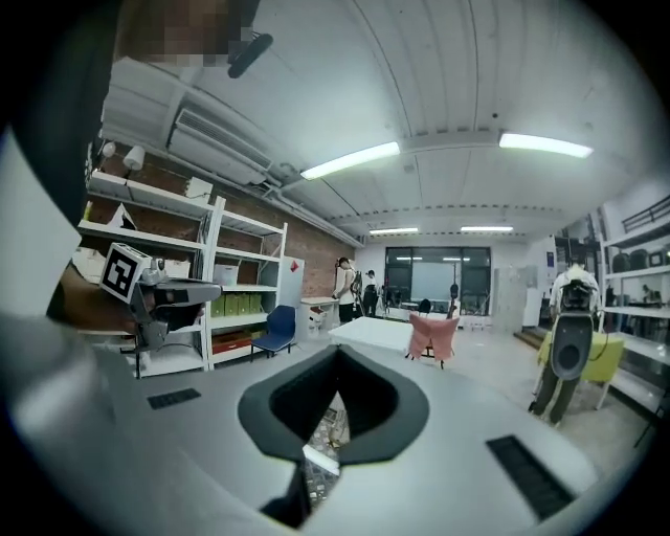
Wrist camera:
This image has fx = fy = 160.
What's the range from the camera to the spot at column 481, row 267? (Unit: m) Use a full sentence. The distance between the lens and the spot at column 481, row 267 is 3.70 m.
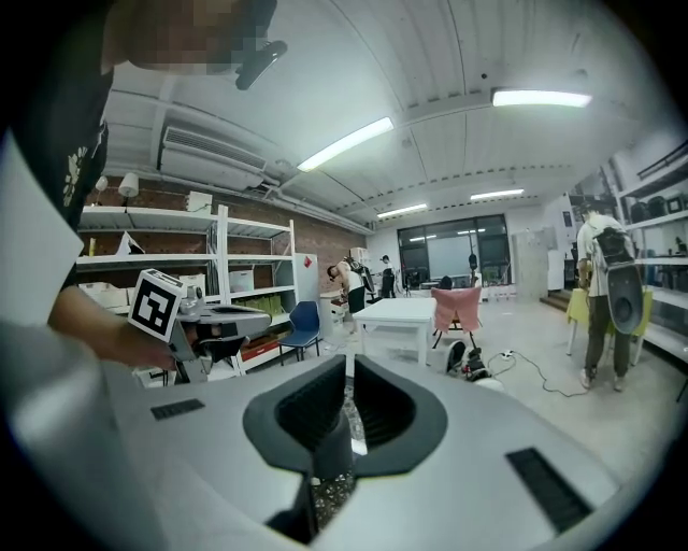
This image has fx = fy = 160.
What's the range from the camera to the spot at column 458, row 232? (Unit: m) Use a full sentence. The distance between the lens and the spot at column 458, row 232 is 4.15 m.
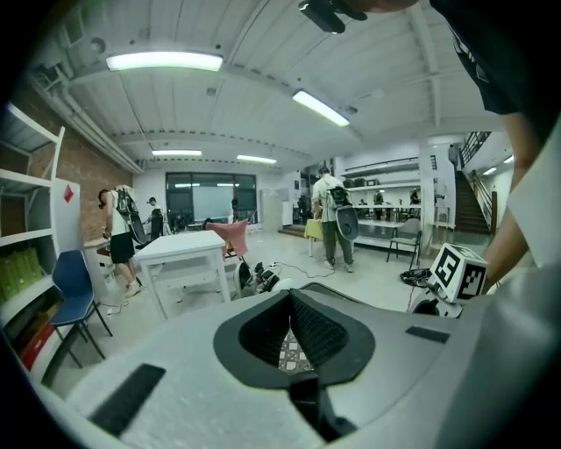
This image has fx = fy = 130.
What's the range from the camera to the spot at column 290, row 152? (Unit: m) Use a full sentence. The distance between the lens and the spot at column 290, row 152 is 3.77 m.
